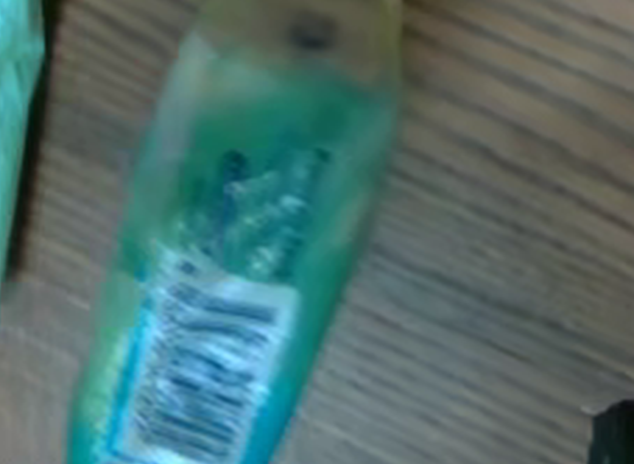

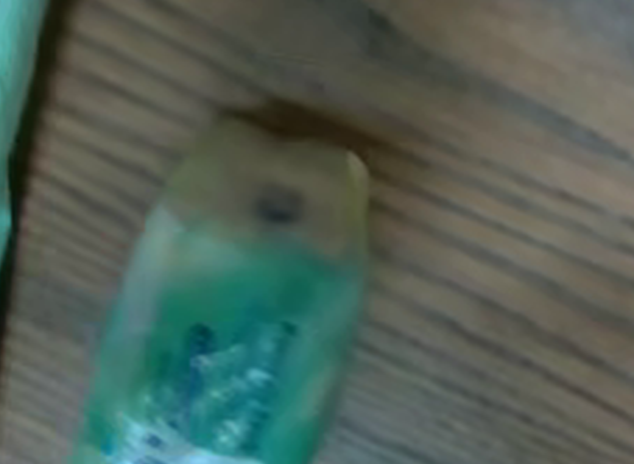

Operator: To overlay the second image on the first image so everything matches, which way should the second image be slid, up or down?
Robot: Up
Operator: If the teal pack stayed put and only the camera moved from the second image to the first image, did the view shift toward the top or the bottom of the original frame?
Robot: The bottom
